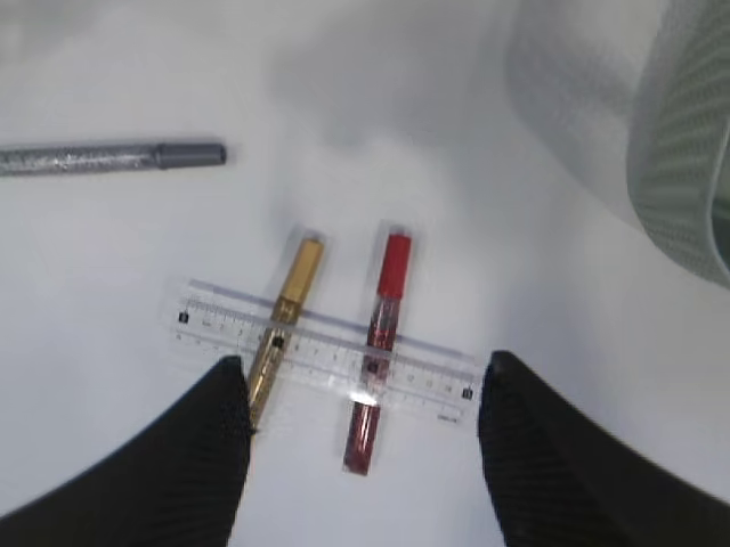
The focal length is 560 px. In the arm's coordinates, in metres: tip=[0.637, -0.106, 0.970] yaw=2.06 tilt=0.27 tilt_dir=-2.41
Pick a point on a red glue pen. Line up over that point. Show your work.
Red glue pen: at (392, 268)
Going straight down, the gripper lands at: (377, 245)
Gap right in the image: about 0.008 m
Gap up in the image: about -0.010 m
Image right, in the arm's axes = (cos(yaw), sin(yaw)) = (cos(2.06), sin(2.06)) = (-0.470, 0.883)
Image up, in the arm's axes = (-sin(yaw), cos(yaw)) = (-0.883, -0.470)
Move = gap right * image right + gap up * image up = 0.008 * (-0.470, 0.883) + (-0.010) * (-0.883, -0.470) = (0.005, 0.012) m
Target = tip + move = (0.637, -0.106) + (0.005, 0.012) = (0.642, -0.094) m
Distance to move = sqrt(0.005^2 + 0.012^2) = 0.013 m
Lined up already (within 0.02 m)? 0.013 < 0.02, so yes
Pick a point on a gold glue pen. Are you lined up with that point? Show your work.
Gold glue pen: at (282, 319)
Going straight down, the gripper lands at: (377, 245)
Gap right in the image: about -0.050 m
Gap up in the image: about -0.038 m
Image right, in the arm's axes = (cos(yaw), sin(yaw)) = (cos(2.06), sin(2.06)) = (-0.470, 0.883)
Image up, in the arm's axes = (-sin(yaw), cos(yaw)) = (-0.883, -0.470)
Move = gap right * image right + gap up * image up = -0.050 * (-0.470, 0.883) + (-0.038) * (-0.883, -0.470) = (0.057, -0.026) m
Target = tip + move = (0.637, -0.106) + (0.057, -0.026) = (0.694, -0.132) m
Distance to move = sqrt(0.057^2 + (-0.026)^2) = 0.063 m
Lined up (within 0.02 m)? 0.063 >= 0.02, so no
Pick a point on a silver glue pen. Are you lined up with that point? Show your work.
Silver glue pen: at (108, 157)
Going straight down, the gripper lands at: (377, 245)
Gap right in the image: about -0.138 m
Gap up in the image: about 0.045 m
Image right, in the arm's axes = (cos(yaw), sin(yaw)) = (cos(2.06), sin(2.06)) = (-0.470, 0.883)
Image up, in the arm's axes = (-sin(yaw), cos(yaw)) = (-0.883, -0.470)
Move = gap right * image right + gap up * image up = -0.138 * (-0.470, 0.883) + 0.045 * (-0.883, -0.470) = (0.025, -0.143) m
Target = tip + move = (0.637, -0.106) + (0.025, -0.143) = (0.662, -0.249) m
Distance to move = sqrt(0.025^2 + (-0.143)^2) = 0.145 m
Lined up (within 0.02 m)? 0.145 >= 0.02, so no
